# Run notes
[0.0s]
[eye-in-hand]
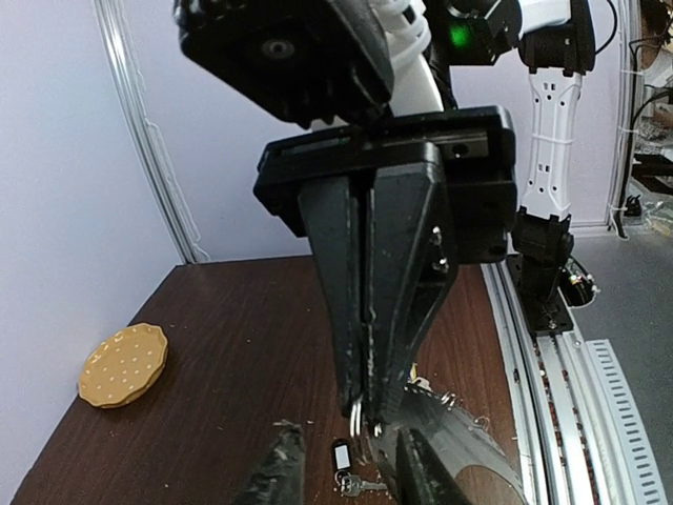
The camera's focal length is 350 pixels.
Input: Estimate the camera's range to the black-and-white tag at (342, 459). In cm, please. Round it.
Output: 35
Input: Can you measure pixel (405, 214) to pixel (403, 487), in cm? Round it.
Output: 7
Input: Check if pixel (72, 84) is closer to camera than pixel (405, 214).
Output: no
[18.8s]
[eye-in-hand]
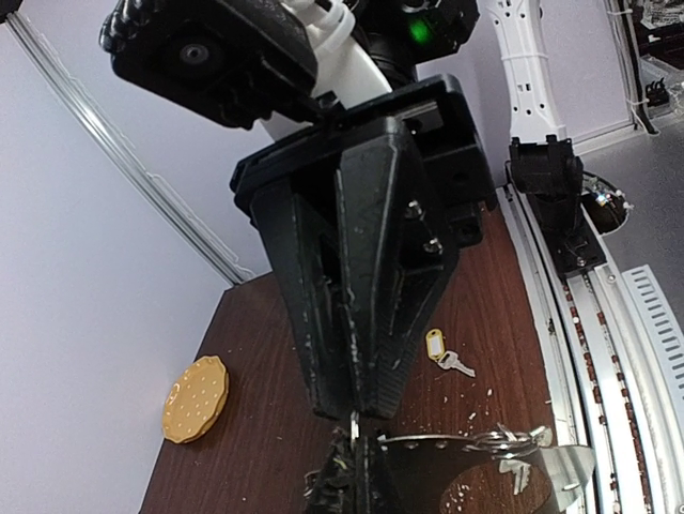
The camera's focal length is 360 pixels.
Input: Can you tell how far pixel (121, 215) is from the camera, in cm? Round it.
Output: 70
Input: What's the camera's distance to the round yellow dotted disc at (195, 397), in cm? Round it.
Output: 63
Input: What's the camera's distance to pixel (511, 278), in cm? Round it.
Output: 46
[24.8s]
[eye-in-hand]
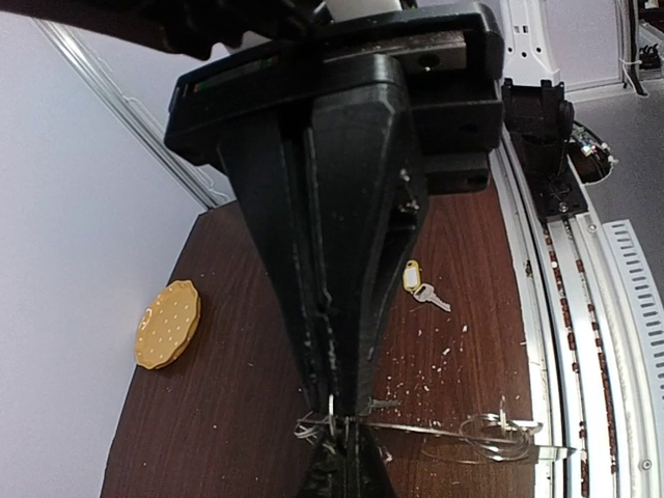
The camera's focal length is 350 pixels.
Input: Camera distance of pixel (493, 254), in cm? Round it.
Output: 41
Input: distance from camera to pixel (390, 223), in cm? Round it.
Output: 11
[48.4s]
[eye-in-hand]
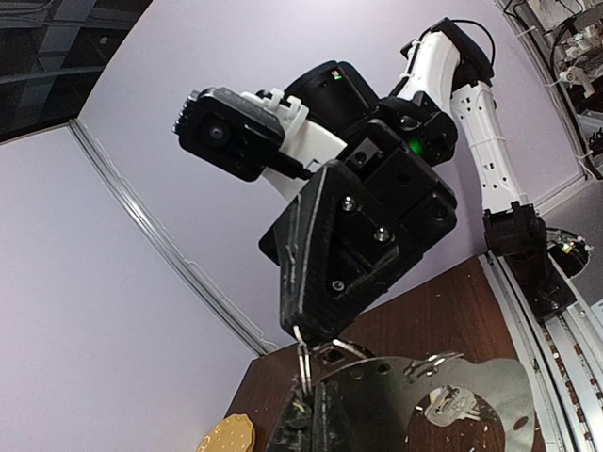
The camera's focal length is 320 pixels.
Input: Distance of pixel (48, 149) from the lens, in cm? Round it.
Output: 67
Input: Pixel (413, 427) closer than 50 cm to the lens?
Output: yes
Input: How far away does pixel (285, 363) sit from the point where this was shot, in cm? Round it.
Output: 77
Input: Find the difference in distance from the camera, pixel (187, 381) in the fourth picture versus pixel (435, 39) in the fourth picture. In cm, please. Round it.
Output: 37
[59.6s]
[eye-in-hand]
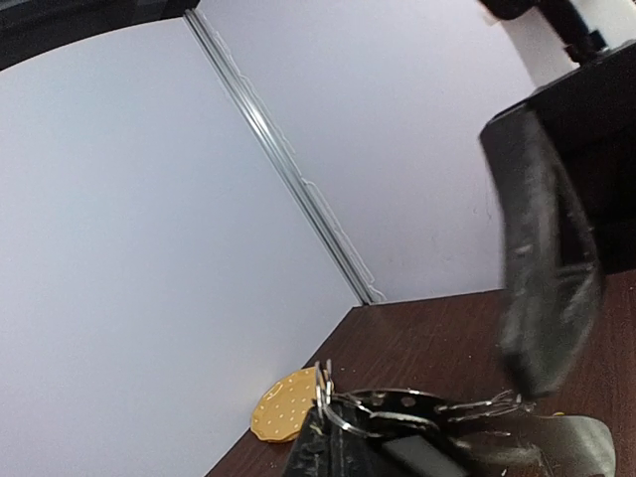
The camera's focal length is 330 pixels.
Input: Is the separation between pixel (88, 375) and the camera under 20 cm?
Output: no
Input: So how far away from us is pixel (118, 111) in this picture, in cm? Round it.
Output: 58
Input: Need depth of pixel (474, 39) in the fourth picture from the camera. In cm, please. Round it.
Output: 47
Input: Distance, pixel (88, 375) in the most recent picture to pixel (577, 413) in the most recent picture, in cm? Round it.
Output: 75
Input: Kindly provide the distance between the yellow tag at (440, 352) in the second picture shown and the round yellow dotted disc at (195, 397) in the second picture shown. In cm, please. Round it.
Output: 49
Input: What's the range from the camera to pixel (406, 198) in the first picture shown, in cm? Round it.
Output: 10
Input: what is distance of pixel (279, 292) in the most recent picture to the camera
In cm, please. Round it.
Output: 76
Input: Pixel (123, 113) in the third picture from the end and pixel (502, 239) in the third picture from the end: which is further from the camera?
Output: pixel (123, 113) in the third picture from the end
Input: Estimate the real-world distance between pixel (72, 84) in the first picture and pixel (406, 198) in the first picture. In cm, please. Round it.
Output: 76
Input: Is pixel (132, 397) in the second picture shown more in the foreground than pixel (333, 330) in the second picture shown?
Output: no
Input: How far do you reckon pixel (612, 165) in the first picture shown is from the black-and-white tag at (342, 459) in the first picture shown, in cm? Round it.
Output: 72
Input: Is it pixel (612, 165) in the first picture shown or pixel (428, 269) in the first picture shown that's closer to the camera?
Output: pixel (428, 269) in the first picture shown
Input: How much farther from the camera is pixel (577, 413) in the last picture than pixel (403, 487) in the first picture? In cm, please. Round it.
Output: 22
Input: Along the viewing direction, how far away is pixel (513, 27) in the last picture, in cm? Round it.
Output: 38
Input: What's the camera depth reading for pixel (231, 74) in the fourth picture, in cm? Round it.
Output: 61
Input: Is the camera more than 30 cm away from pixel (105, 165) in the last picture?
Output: yes
